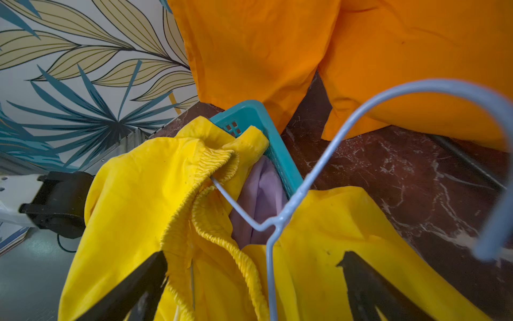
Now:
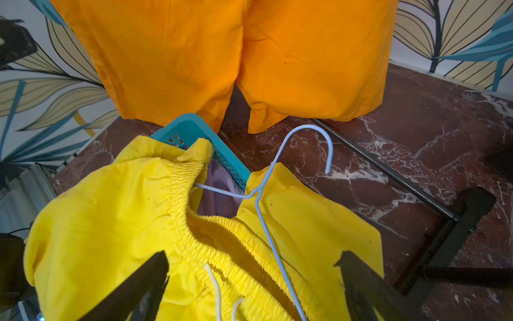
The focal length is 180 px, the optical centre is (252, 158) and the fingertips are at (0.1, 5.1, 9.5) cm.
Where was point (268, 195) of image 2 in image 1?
[321, 236]
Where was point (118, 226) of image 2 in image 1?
[154, 202]
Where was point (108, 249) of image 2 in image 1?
[139, 222]
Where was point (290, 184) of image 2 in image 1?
[373, 232]
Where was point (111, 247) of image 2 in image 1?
[141, 221]
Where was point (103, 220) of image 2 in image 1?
[143, 190]
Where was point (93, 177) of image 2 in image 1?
[146, 145]
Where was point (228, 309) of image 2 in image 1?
out of view
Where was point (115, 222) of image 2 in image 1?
[153, 197]
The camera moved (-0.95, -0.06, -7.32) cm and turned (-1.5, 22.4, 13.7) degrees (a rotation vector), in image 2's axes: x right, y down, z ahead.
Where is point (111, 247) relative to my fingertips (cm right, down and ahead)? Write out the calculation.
Same point in image 1: (141, 221)
Lens distortion: small
With the camera's turn undone = (141, 221) rotated by (1.5, -22.4, -13.7) degrees = (38, 285)
Parallax in x = 38 − 111 = -73 px
Pixels from centre = 38 − 252 = -214 px
Depth = (focal length × move right − pixels from centre × move ahead) / parallax = (180 × (-0.95) − (-214) × (-7.32)) / (-73) = (-171 − 1566.48) / (-73) = -1737.48 / (-73) = 23.8 cm
Right of the camera ≈ -18.7 cm
Down from the camera ≈ 11.1 cm
Offset = (right, down, depth) − fingertips = (-18.7, 11.1, 23.8) − (0.1, 5.1, 9.5) = (-18.8, 6.0, 14.3) cm
Between the fingers? no
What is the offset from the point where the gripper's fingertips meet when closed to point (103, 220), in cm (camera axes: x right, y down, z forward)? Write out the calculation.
Same point in image 1: (143, 190)
Lens distortion: small
With the camera's turn undone = (143, 190) rotated by (1.5, -22.4, -13.7) degrees = (28, 243)
Parallax in x = 28 − 103 = -75 px
Pixels from centre = 28 − 252 = -224 px
Depth = (focal length × move right − pixels from centre × move ahead) / parallax = (180 × (-0.95) − (-224) × (-7.32)) / (-75) = (-171 − 1639.68) / (-75) = -1810.68 / (-75) = 24.1 cm
Right of the camera ≈ -19.9 cm
Down from the camera ≈ 7.7 cm
Offset = (right, down, depth) − fingertips = (-19.9, 7.7, 24.1) − (0.1, 5.1, 9.5) = (-20.0, 2.6, 14.6) cm
Between the fingers? no
